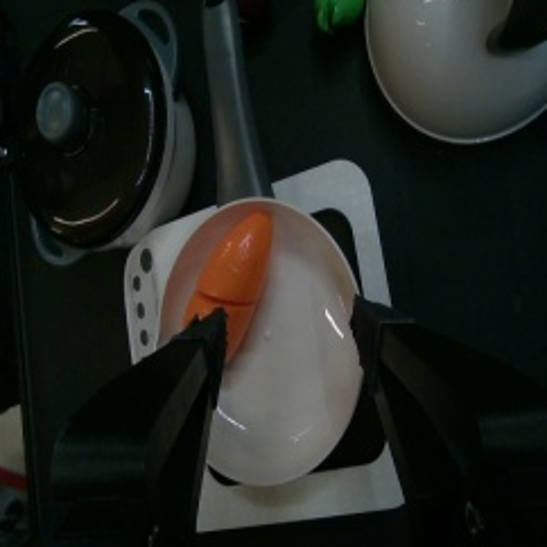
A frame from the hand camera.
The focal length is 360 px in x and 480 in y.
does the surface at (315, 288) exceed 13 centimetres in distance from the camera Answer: Yep
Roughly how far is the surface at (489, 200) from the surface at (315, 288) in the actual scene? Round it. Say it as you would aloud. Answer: Twelve centimetres
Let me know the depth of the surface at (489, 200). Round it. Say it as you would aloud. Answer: Twenty-two centimetres
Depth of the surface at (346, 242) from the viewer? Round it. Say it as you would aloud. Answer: Twenty-two centimetres
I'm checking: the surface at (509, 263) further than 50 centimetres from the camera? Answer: Nope
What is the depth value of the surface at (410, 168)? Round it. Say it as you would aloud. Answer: Twenty-four centimetres
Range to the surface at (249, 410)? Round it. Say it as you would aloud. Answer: Twenty-one centimetres
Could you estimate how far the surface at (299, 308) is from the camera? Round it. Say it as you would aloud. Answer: Twenty-one centimetres
